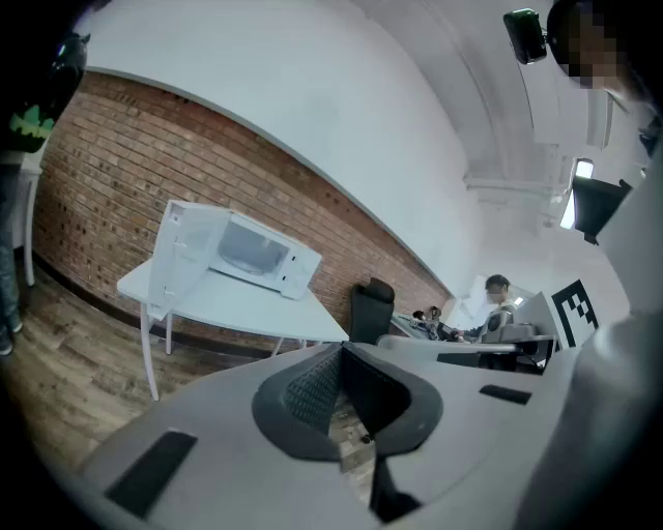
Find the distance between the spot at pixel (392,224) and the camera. Close to 45.6 in.
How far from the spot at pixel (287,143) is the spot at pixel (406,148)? Just about 36.5 in.
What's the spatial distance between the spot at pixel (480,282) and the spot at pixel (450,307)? Close to 45.4 in.
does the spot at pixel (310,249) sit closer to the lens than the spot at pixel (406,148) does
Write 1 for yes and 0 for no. 1
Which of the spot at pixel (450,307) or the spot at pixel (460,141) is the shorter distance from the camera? the spot at pixel (460,141)
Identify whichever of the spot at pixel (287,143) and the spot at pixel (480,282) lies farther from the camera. I'd go with the spot at pixel (480,282).
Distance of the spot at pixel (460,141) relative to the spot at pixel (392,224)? Just about 65.0 in.
